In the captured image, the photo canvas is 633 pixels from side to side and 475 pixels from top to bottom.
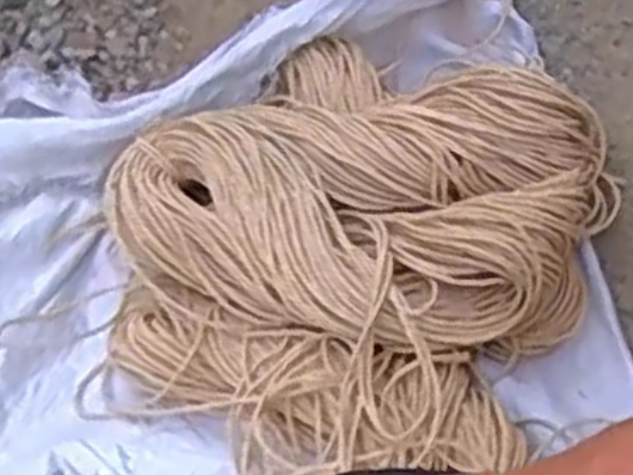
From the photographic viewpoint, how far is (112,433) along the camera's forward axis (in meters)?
1.028

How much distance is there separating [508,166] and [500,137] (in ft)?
0.098

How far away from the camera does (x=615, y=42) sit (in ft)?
3.866

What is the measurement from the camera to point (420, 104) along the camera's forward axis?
0.985 metres

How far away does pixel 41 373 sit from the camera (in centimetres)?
110.7

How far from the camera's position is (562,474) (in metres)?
0.357

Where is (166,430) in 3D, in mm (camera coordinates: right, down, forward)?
(-130, 179, 1033)

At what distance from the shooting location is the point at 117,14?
1.461 m

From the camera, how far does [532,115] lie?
94.9 cm

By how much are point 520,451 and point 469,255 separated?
175 millimetres

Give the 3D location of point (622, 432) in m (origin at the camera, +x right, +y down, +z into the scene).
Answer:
(0.111, 0.071, 0.358)

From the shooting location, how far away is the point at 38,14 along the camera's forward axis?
147.9 cm

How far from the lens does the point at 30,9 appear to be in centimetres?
148.7

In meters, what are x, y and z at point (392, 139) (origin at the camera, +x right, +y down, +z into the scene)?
(0.077, -0.095, 0.993)

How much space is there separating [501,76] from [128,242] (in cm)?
39.8
